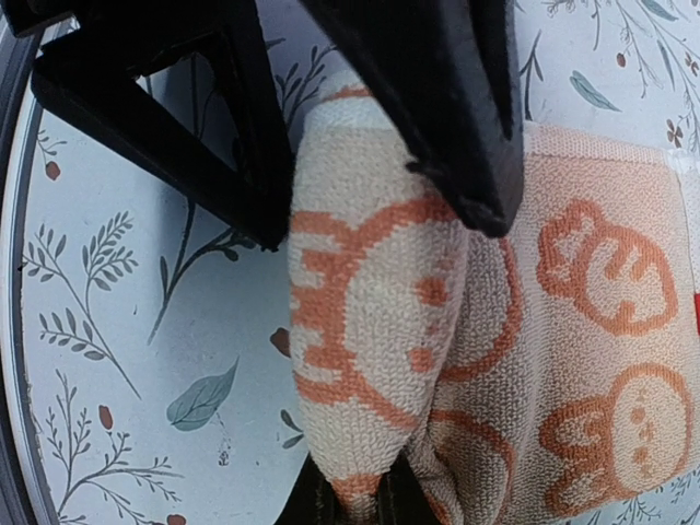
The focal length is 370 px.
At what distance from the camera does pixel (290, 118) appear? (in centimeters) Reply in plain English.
Roughly 10.7 cm.
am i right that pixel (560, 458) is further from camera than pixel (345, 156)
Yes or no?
Yes
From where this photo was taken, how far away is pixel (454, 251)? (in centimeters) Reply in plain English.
About 6.9 cm.
